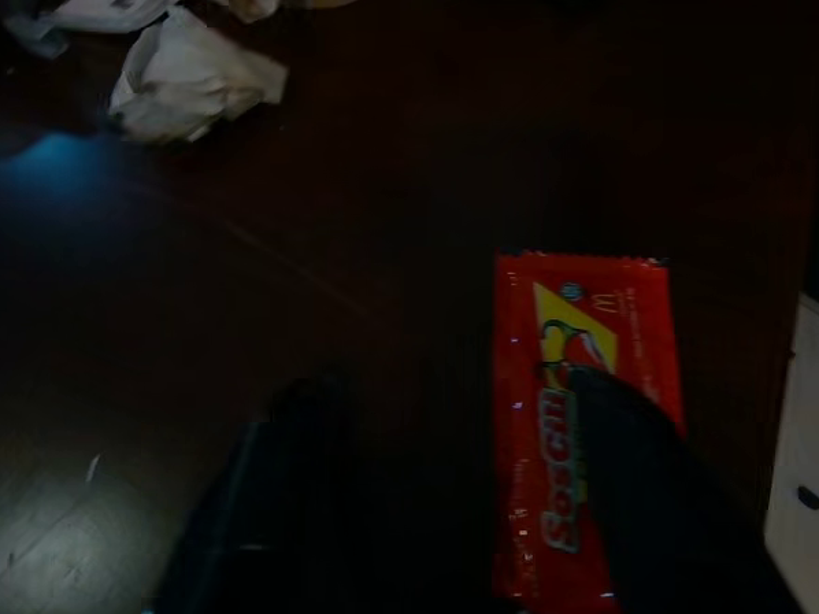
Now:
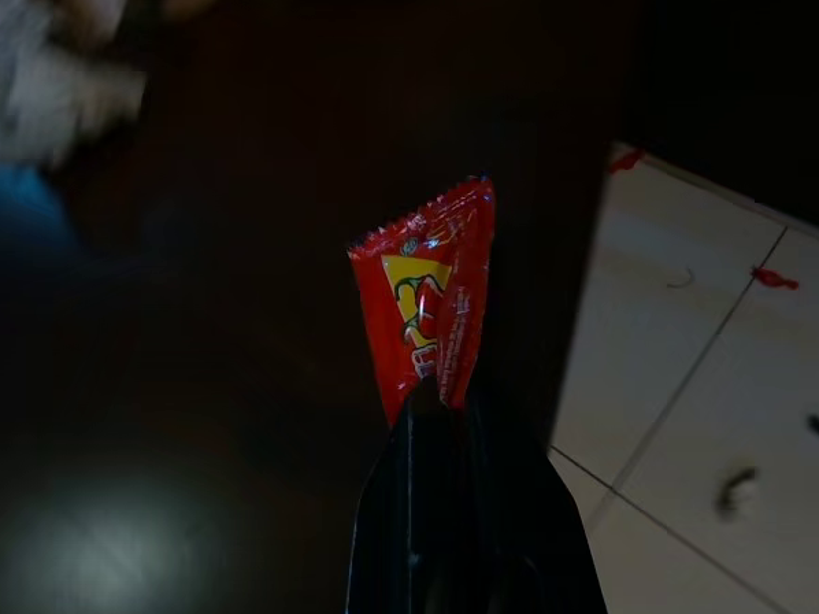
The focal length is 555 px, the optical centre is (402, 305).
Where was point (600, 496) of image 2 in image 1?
hidden
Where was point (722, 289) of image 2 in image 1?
hidden
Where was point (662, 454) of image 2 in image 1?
hidden
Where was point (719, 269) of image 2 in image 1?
hidden
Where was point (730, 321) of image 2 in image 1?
hidden
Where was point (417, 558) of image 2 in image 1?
on the gripper
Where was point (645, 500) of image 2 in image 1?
hidden
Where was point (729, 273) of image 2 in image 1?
hidden
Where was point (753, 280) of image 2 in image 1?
hidden
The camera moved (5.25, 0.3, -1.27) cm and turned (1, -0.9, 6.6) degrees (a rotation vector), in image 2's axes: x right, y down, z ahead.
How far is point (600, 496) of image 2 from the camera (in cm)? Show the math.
In image 1: hidden, so can't triangulate
Estimated depth ≈ 78.2 cm
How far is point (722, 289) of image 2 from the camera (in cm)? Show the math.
In image 1: hidden, so can't triangulate
Estimated depth ≈ 86.1 cm
